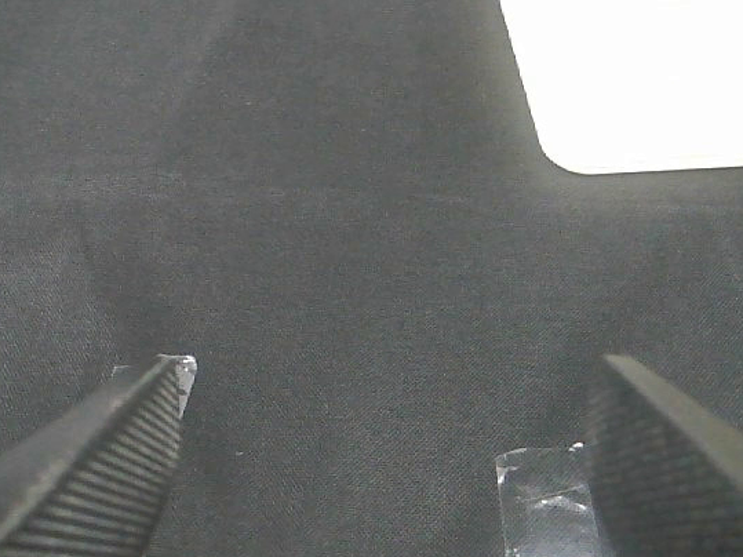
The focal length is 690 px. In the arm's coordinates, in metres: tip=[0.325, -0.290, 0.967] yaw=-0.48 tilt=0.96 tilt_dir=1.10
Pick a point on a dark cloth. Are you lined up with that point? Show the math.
Dark cloth: at (239, 145)
Where the gripper would land, going straight down: below the image
Gap right in the image ≈ -0.099 m
Gap up in the image ≈ 0.294 m
Image right, in the arm's axes = (cos(yaw), sin(yaw)) = (cos(-0.48), sin(-0.48)) = (0.887, -0.462)
Image up, in the arm's axes = (-sin(yaw), cos(yaw)) = (0.462, 0.887)
Move = gap right × image right + gap up × image up = -0.099 × (0.887, -0.462) + 0.294 × (0.462, 0.887) = (0.048, 0.307) m
Goal = tip + move = (0.325, -0.290) + (0.048, 0.307) = (0.373, 0.017) m
Distance to move = √(0.048² + 0.307²) = 0.311 m
Lined up (within 0.02 m)? 0.311 ≥ 0.02, so no
